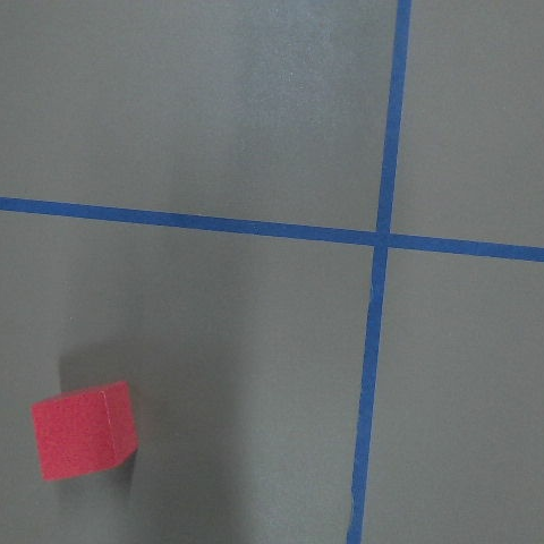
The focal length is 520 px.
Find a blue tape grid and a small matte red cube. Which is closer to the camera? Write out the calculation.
Blue tape grid: at (381, 238), depth ≈ 38.2 cm
Small matte red cube: at (86, 433), depth ≈ 33.3 cm
Depths: 33.3 < 38.2
Answer: small matte red cube
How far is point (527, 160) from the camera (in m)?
0.378
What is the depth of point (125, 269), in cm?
39.2
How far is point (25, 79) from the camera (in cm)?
40.4
